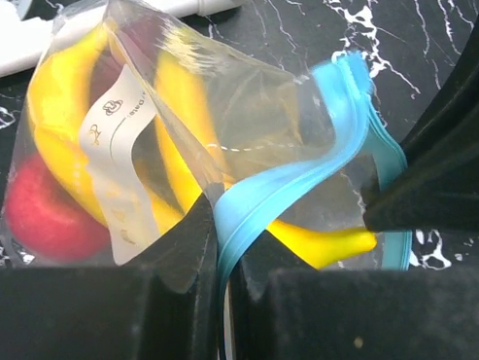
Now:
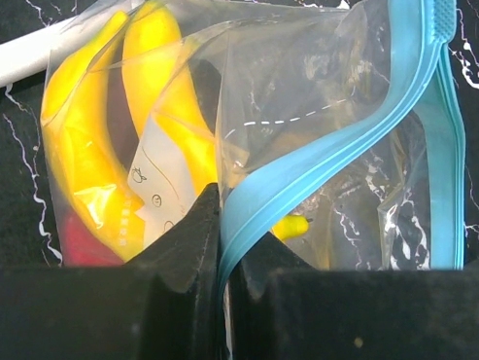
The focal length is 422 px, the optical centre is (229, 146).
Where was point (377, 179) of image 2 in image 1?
hidden
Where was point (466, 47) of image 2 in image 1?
hidden
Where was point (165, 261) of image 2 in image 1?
on the gripper
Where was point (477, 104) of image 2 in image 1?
out of view
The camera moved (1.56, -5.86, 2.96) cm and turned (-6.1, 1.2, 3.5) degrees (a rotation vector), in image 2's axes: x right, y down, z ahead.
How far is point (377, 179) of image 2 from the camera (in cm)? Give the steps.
Same point in image 1: hidden, so can't triangulate
Estimated depth ≈ 35.0 cm
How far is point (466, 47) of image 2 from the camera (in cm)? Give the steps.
Same point in image 1: hidden, so can't triangulate
Estimated depth ≈ 37.4 cm
